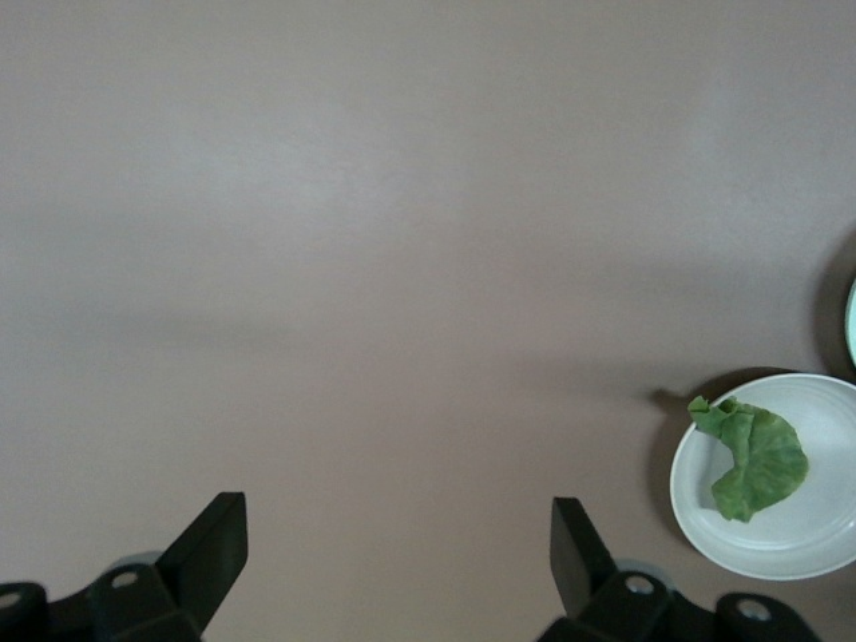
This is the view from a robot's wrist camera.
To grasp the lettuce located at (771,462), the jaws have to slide right.
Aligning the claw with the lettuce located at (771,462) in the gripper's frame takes 0.311 m to the right and 0.083 m down.
